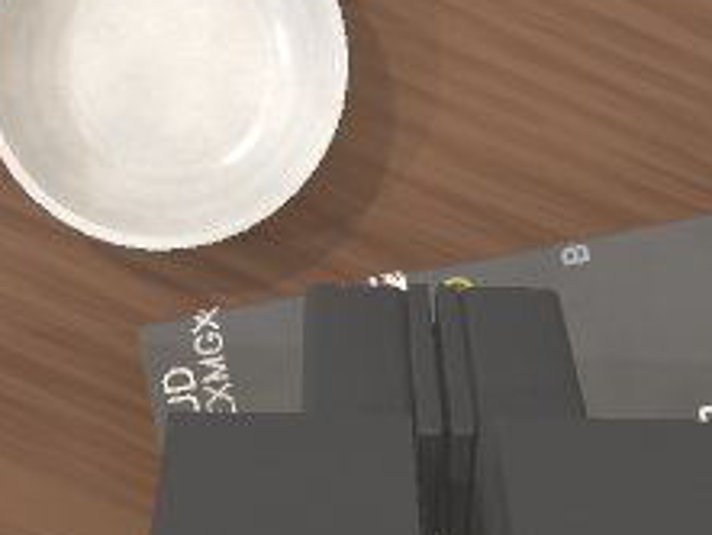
Q: The spot at pixel (587, 185) is it farther from camera than the spot at pixel (330, 523)?
A: Yes.
Q: From the camera, how far is the spot at pixel (658, 91) (cm)? Use a full sentence.
A: The spot at pixel (658, 91) sits 43.6 cm from the camera.
Q: Camera distance of the bowl seen at (162, 62) (cm)? Use a full sentence.
A: The z-distance from the camera to the bowl seen at (162, 62) is 42.9 cm.
Q: In this picture, how far from the camera is the spot at pixel (691, 30) (cm)? Use a full sentence.
A: Relative to the camera, the spot at pixel (691, 30) sits at a depth of 43.5 cm.
Q: In the actual world, the spot at pixel (691, 30) is how far from the bowl seen at (162, 62) (cm)? Reply in plain English.
A: Straight-line distance, the spot at pixel (691, 30) to the bowl seen at (162, 62): 13.7 cm.
Q: Compute the depth of the spot at pixel (78, 275) in camera coordinates. [cm] Use a full sentence.
A: Looking through the camera, the spot at pixel (78, 275) is about 43.5 cm away.
Q: What is the direct line distance between the spot at pixel (330, 523) and the spot at pixel (587, 185) (cm)? Use a full sentence.
A: The spot at pixel (330, 523) and the spot at pixel (587, 185) are 31.6 cm apart.
